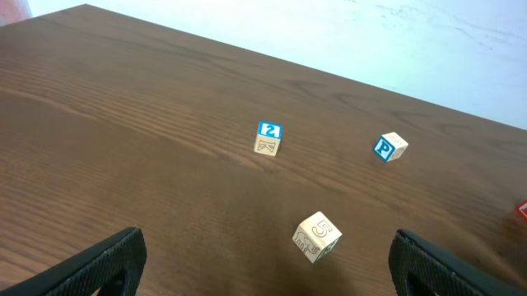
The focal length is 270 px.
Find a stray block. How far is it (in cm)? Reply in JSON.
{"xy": [269, 130], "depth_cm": 33.5}
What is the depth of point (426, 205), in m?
0.34
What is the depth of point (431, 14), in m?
0.51
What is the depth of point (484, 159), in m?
0.45
